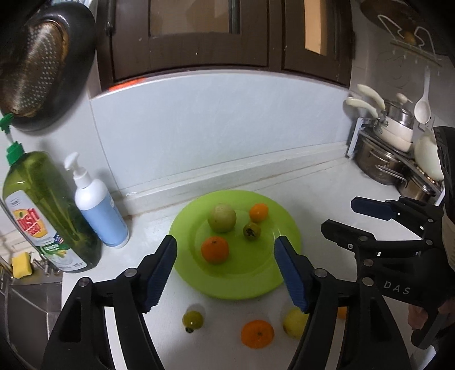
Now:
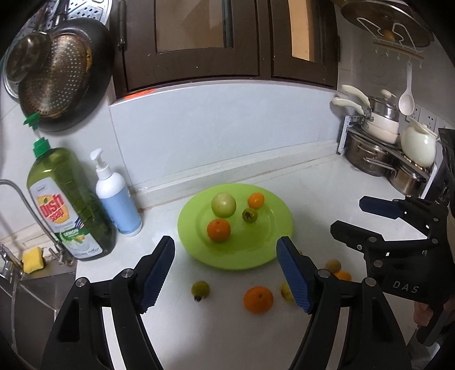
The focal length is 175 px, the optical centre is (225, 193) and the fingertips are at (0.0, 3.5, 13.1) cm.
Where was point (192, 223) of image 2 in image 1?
[186, 236]
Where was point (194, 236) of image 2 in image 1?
[188, 253]
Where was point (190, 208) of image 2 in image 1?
[184, 216]
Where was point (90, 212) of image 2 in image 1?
[69, 225]
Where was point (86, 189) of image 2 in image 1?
[64, 198]
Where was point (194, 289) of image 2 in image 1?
[185, 319]
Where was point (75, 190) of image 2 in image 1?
[52, 201]
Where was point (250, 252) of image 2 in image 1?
[251, 277]
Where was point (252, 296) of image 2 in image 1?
[250, 332]
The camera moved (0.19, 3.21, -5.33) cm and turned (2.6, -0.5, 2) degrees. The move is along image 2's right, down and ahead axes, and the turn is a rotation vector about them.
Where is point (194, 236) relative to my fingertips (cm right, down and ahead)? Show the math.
In image 1: (188, 253)
Lens distortion: too large to triangulate
Depth: about 30.8 cm
Right of the camera: about -5.5 cm
Down from the camera: about 7.8 cm
Offset = (right, down, depth) - fingertips = (-5.5, 7.8, 30.8) - (0.0, 3.5, 13.1) = (-5.5, 4.3, 17.7) cm
Between the fingers? no
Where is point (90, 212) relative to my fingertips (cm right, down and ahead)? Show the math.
In image 1: (69, 225)
Lens distortion: too large to triangulate
Depth: about 23.6 cm
Right of the camera: about -23.5 cm
Down from the camera: about 3.3 cm
Offset = (right, down, depth) - fingertips = (-23.5, 3.3, 23.6) - (0.0, 3.5, 13.1) = (-23.5, -0.2, 10.5) cm
Between the fingers? no
